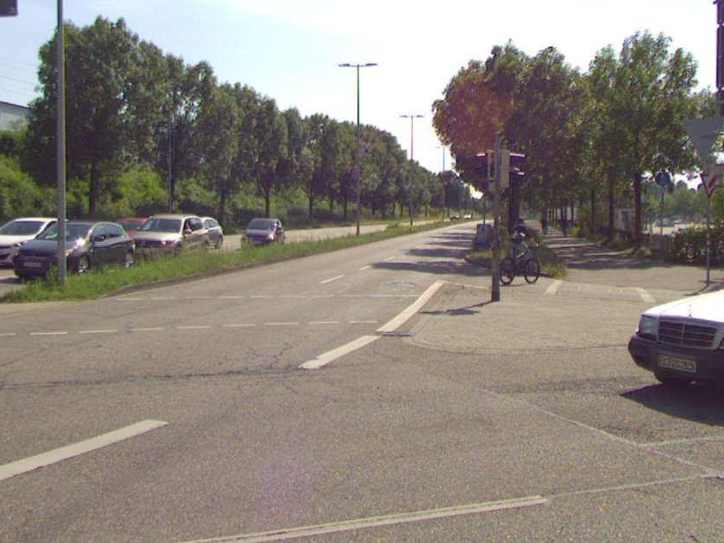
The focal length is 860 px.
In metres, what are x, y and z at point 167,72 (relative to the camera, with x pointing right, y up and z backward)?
(-13.44, 13.21, -58.41)

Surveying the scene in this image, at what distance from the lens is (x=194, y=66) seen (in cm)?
5984

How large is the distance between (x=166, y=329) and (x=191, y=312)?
254 cm

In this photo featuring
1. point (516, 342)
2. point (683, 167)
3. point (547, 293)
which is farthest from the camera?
point (683, 167)

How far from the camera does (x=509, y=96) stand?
109ft

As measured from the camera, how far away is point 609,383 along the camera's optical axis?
28.4 feet

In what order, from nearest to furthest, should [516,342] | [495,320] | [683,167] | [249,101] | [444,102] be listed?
[516,342] < [495,320] < [444,102] < [683,167] < [249,101]

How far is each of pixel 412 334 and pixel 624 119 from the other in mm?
27668

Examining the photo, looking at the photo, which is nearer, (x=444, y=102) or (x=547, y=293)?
(x=547, y=293)

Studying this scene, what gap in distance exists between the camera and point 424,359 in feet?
33.4

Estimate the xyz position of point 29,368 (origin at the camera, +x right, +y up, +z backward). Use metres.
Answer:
(-3.54, -1.00, -9.06)

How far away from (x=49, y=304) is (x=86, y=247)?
251 inches

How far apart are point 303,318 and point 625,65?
1140 inches

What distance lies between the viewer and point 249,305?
1605 cm

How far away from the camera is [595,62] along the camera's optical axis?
4041cm

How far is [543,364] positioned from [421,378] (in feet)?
5.83

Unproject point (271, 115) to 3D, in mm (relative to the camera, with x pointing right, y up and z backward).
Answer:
(-7579, 12496, -70997)

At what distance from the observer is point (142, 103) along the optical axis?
47.6 meters

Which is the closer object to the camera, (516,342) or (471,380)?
(471,380)

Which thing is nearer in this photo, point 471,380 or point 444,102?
point 471,380

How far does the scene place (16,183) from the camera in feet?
175

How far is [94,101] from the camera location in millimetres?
45760

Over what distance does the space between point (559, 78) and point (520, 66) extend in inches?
62.1
